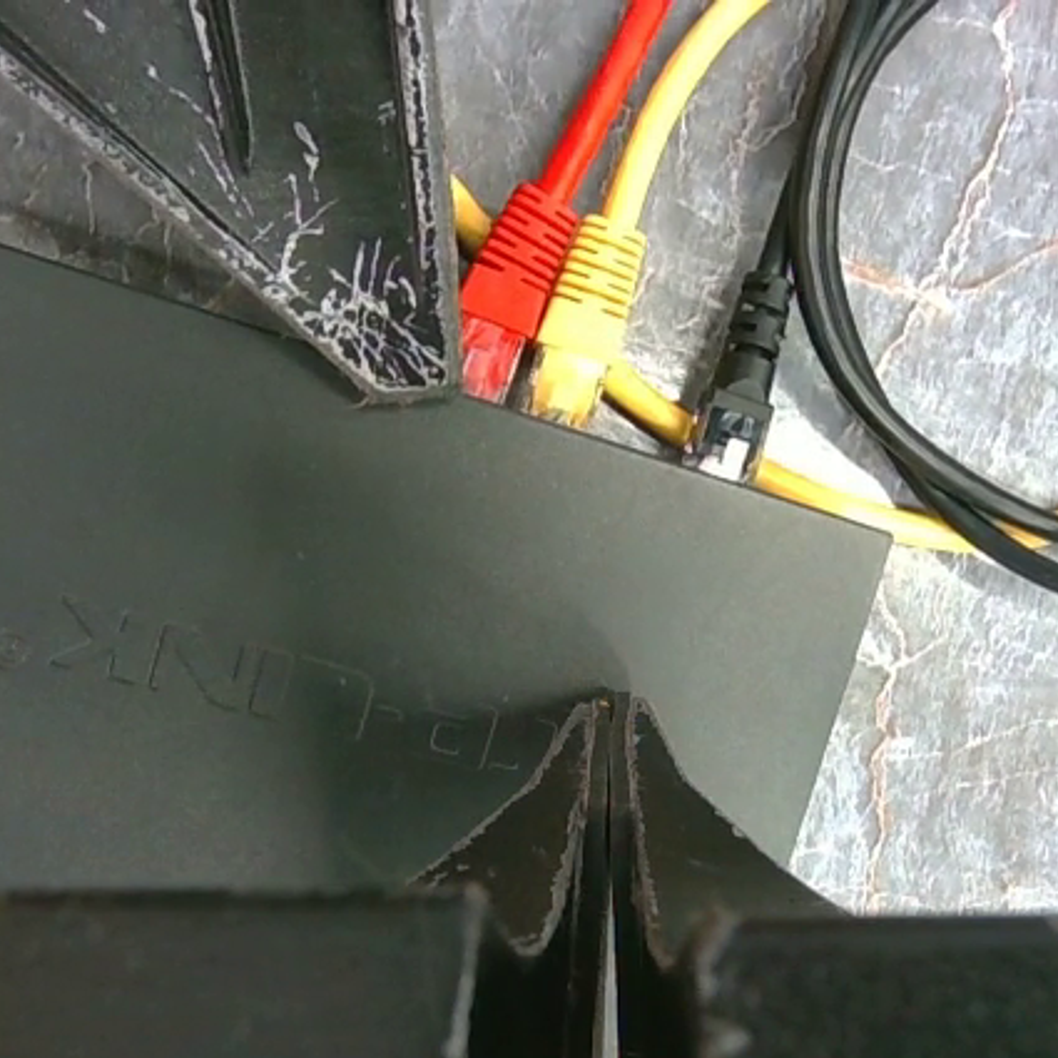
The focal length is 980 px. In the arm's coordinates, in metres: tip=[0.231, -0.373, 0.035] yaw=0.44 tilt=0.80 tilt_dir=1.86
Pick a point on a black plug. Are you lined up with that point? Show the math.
Black plug: pixel (733, 411)
Where the gripper would land if it went straight down: (587, 689)
Offset right in the picture ≈ 0.024 m
Offset up in the picture ≈ 0.048 m
Picture right, in the arm's axes = (cos(yaw), sin(yaw)) = (cos(0.44), sin(0.44)) = (0.905, 0.426)
Picture up, in the arm's axes = (-sin(yaw), cos(yaw)) = (-0.426, 0.905)
Move = offset right × picture right + offset up × picture up = 0.024 × (0.905, 0.426) + 0.048 × (-0.426, 0.905) = (0.001, 0.054) m
Target = tip + move = (0.231, -0.373) + (0.001, 0.054) = (0.232, -0.319) m
Distance to move = √(0.001² + 0.054²) = 0.054 m
Lined up (within 0.02 m)? 0.054 ≥ 0.02, so no
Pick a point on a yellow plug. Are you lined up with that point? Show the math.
Yellow plug: pixel (593, 297)
Where the gripper would land if it went straight down: (587, 689)
Offset right in the picture ≈ 0.000 m
Offset up in the picture ≈ 0.066 m
Picture right, in the arm's axes = (cos(yaw), sin(yaw)) = (cos(0.44), sin(0.44)) = (0.905, 0.426)
Picture up, in the arm's axes = (-sin(yaw), cos(yaw)) = (-0.426, 0.905)
Move = offset right × picture right + offset up × picture up = 0.000 × (0.905, 0.426) + 0.066 × (-0.426, 0.905) = (-0.028, 0.060) m
Target = tip + move = (0.231, -0.373) + (-0.028, 0.060) = (0.203, -0.313) m
Distance to move = √((-0.028)² + 0.060²) = 0.066 m
Lined up (within 0.02 m)? 0.066 ≥ 0.02, so no
